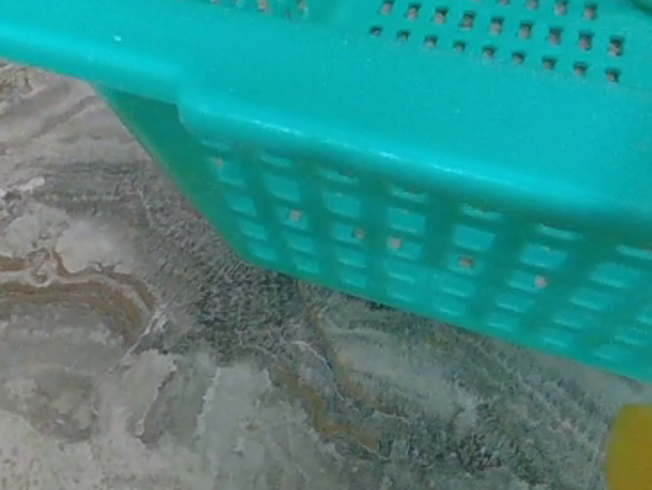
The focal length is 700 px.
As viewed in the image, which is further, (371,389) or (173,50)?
(371,389)

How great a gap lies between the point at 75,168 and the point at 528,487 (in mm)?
143

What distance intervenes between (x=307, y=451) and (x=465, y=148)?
0.107 metres

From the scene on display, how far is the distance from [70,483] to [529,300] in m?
0.102

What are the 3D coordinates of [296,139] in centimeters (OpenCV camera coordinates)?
(-0.3, -1.0, 6.7)

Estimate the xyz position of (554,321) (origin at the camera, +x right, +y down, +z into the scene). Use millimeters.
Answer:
(42, 14, 135)

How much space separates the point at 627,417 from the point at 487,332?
60 millimetres

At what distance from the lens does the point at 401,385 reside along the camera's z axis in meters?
0.164

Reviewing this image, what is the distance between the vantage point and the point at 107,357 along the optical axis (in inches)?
6.53

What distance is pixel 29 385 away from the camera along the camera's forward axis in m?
0.162

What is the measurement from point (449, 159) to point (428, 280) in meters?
0.077

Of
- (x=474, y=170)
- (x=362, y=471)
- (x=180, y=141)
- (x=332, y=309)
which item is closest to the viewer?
(x=474, y=170)

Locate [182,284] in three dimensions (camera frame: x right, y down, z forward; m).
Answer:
(-0.037, 0.010, 0.177)

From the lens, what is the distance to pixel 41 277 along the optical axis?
0.584 feet

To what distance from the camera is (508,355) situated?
168mm

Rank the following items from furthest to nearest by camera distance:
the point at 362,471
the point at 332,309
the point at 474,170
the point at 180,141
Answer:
the point at 332,309 → the point at 362,471 → the point at 180,141 → the point at 474,170

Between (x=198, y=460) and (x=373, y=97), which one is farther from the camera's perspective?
(x=198, y=460)

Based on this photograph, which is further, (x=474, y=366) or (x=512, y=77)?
(x=474, y=366)

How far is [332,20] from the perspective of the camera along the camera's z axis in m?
0.224

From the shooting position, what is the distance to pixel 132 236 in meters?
0.185

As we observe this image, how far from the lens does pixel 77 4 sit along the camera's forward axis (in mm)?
76

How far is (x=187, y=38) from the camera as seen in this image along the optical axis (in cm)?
7.3
